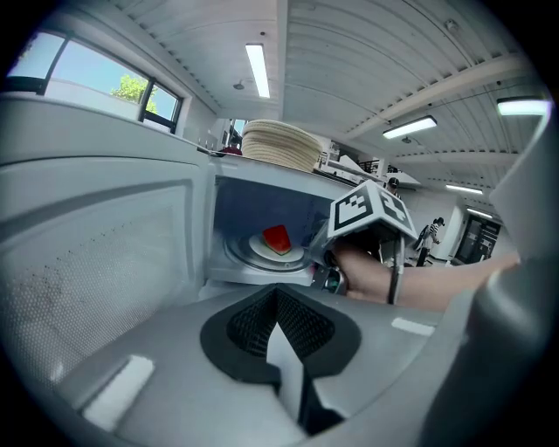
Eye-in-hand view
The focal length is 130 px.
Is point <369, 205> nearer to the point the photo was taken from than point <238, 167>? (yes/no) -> Yes.
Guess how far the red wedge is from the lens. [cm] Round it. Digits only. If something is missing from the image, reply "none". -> 35
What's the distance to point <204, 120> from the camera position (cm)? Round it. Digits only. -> 268
